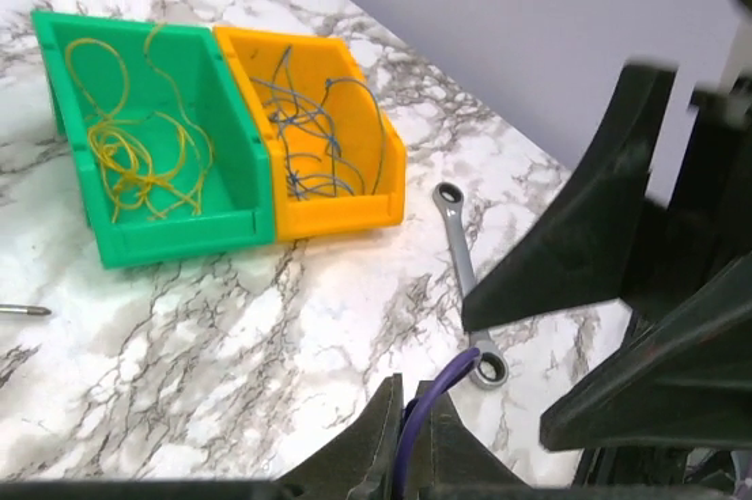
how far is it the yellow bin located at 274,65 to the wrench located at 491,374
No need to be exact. approximately 34 centimeters
